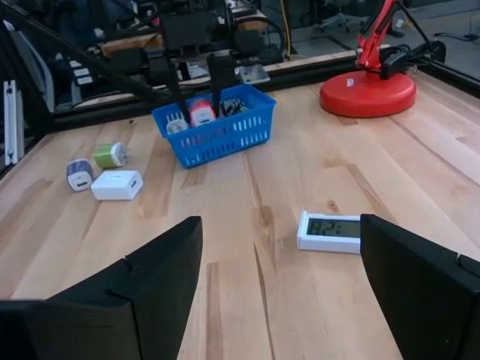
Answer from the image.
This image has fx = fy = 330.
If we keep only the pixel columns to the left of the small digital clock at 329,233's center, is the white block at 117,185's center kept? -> Yes.
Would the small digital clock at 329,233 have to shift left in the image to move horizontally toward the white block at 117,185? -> Yes.
